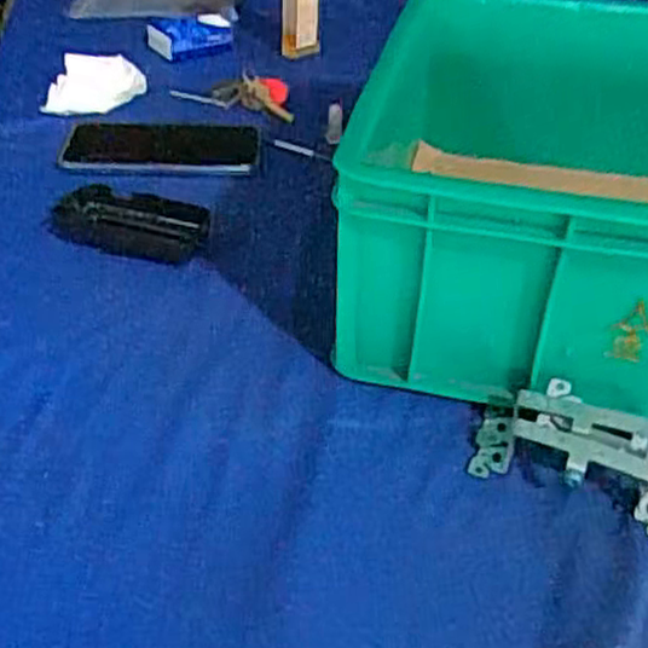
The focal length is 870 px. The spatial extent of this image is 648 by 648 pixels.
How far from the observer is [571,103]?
64.6 cm

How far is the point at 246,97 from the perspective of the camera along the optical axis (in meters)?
0.792

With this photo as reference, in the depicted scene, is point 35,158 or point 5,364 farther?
point 35,158

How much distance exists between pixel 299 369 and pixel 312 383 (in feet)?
0.044

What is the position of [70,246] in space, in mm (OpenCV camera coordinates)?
(-182, -56, 616)

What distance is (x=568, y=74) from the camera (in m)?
0.628

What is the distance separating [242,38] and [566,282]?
540 millimetres

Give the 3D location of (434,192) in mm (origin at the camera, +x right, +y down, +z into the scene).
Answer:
(54, -65, 430)

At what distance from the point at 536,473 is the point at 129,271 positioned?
0.980 feet

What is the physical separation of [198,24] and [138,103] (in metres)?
0.122

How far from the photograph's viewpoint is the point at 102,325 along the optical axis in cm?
54.7

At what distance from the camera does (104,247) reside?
2.043ft

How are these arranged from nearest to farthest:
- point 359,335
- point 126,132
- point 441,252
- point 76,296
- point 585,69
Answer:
point 441,252 → point 359,335 → point 76,296 → point 585,69 → point 126,132

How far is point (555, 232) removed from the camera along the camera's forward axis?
435mm

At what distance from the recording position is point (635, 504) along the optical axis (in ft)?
1.512

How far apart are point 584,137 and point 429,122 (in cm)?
12.1

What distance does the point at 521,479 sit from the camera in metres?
0.475

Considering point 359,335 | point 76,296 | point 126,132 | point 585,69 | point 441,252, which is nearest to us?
point 441,252

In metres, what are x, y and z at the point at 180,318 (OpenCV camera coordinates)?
(-0.092, -0.004, 0.556)

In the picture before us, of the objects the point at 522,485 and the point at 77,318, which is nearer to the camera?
the point at 522,485

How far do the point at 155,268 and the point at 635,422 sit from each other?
0.322 metres

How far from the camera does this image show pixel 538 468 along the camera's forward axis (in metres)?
0.480

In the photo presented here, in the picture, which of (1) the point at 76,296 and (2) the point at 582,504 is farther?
(1) the point at 76,296
